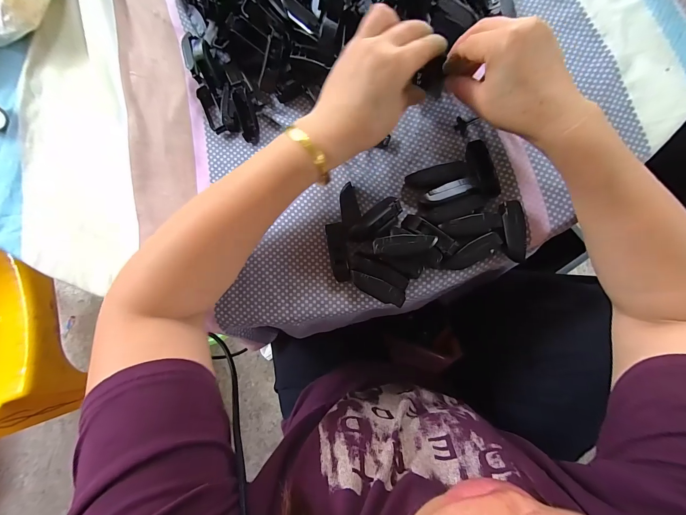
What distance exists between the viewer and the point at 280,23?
0.31 m

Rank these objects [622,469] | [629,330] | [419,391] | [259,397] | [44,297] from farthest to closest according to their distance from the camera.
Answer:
[259,397] → [44,297] → [419,391] → [629,330] → [622,469]

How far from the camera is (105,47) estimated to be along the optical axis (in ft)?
1.14

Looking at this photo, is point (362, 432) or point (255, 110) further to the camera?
point (255, 110)

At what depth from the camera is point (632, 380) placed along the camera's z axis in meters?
0.23

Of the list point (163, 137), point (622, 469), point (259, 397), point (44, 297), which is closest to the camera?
point (622, 469)

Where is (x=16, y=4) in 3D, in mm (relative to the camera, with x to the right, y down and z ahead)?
(-356, -275, 331)

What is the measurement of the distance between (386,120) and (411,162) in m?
0.07

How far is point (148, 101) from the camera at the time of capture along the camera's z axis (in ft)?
1.10

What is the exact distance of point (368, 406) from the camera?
32.3 cm

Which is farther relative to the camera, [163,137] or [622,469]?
[163,137]

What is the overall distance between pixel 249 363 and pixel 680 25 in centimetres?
120.9

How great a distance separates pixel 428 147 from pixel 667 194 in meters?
0.19

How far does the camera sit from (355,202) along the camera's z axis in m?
0.30

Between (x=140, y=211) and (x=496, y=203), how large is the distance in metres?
0.37

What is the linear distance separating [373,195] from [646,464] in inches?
10.72

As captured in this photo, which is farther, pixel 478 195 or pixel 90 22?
pixel 90 22

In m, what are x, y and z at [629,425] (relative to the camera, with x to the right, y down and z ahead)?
(0.205, 0.120, 0.217)

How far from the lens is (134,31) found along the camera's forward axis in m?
0.36

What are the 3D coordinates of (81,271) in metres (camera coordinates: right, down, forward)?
(-0.286, 0.016, 0.332)

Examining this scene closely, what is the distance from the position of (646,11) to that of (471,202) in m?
0.26

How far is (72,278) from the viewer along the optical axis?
0.33m

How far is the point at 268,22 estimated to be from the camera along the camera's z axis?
0.30 meters
